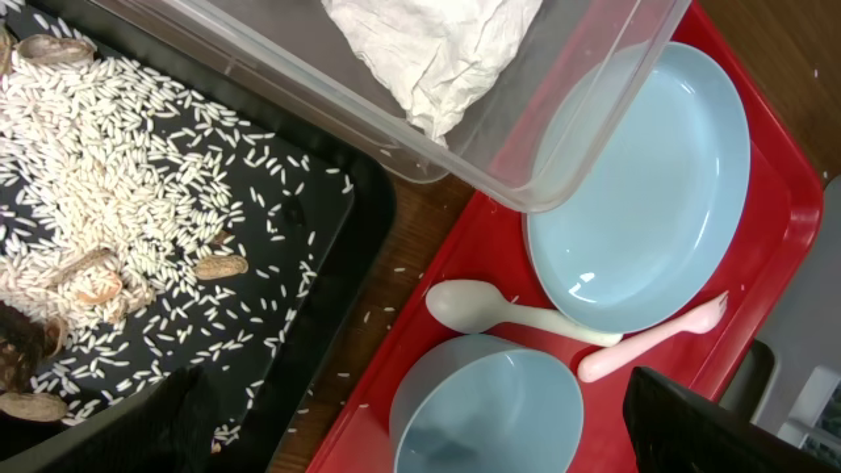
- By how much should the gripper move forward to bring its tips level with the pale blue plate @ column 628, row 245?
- Depth-wise, along the approach, the pale blue plate @ column 628, row 245 lies in front of the fingers by 19.4 centimeters.
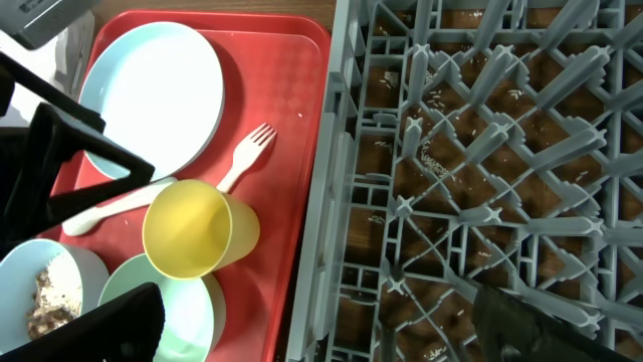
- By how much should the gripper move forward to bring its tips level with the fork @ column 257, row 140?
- Depth-wise, along the approach, the fork @ column 257, row 140 lies in front of the fingers by 24.5 centimeters.
